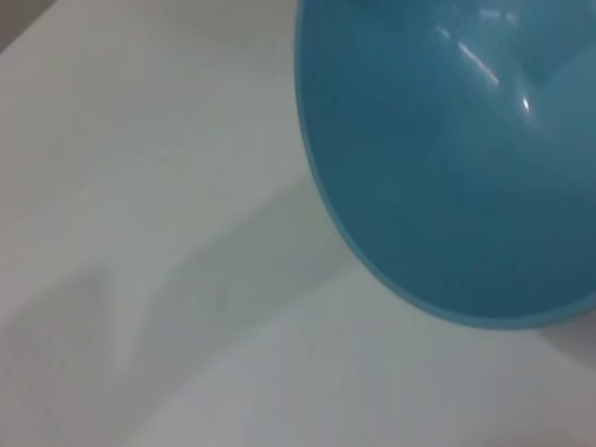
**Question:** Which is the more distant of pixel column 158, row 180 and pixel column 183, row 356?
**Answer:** pixel column 158, row 180

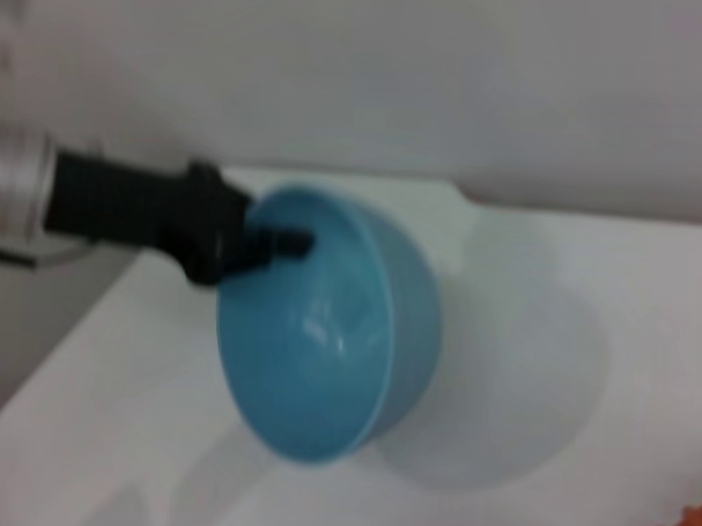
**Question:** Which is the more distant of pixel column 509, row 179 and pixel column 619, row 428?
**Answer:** pixel column 509, row 179

